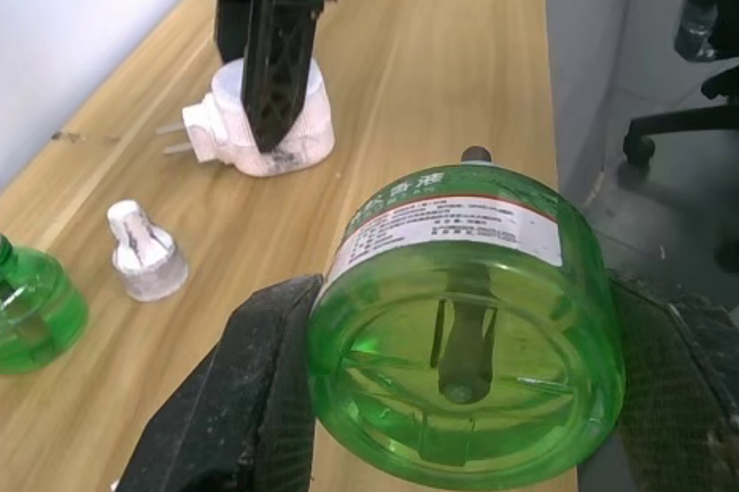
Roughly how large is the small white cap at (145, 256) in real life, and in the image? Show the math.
Actual span ≈ 4.3 cm
Edge pixels: (118, 204), (166, 295)
Span in pixels = √((166 - 118)² + (295 - 204)²) = 103 px
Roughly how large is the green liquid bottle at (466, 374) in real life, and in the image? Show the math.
Actual span ≈ 5.1 cm
Edge pixels: (438, 169), (482, 490)
Span in pixels = √((482 - 438)² + (490 - 169)²) = 324 px
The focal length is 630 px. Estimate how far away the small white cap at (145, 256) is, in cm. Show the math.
Depth = focal length × actual span / span in pixels = 630 × 4.3 / 103 = 26.3 cm
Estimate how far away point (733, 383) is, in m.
0.063
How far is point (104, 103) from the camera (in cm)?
39.7
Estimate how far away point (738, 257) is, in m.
1.029
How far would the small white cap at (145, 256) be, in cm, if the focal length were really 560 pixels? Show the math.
Depth = focal length × actual span / span in pixels = 560 × 4.3 / 103 = 23.4 cm
